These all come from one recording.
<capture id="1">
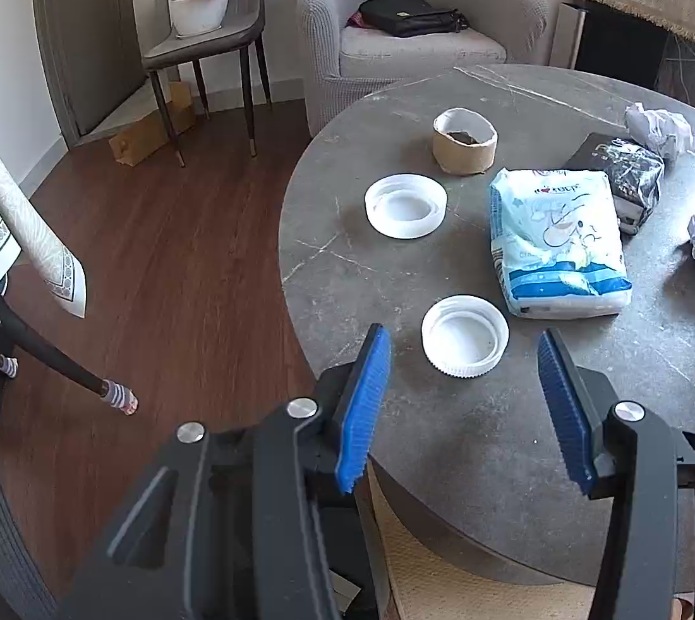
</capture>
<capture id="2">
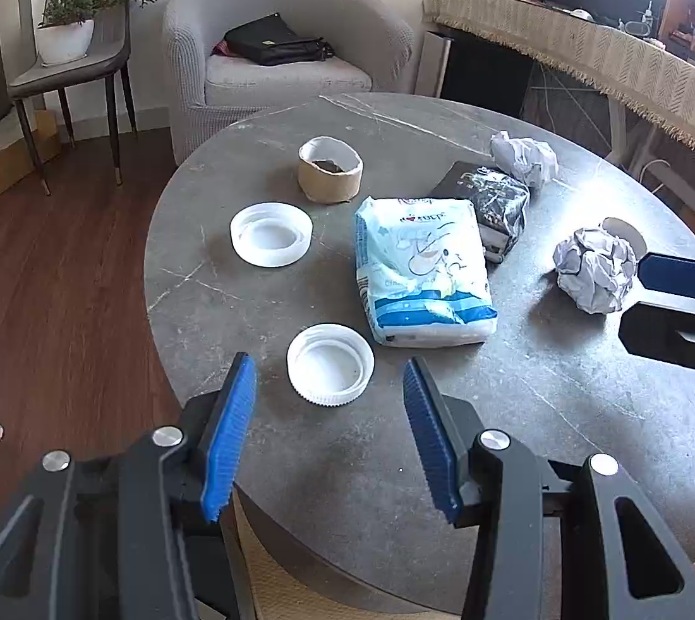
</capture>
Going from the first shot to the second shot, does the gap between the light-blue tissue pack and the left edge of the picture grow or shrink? shrink
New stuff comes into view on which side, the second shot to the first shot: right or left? left
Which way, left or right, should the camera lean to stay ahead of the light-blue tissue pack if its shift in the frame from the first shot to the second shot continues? left
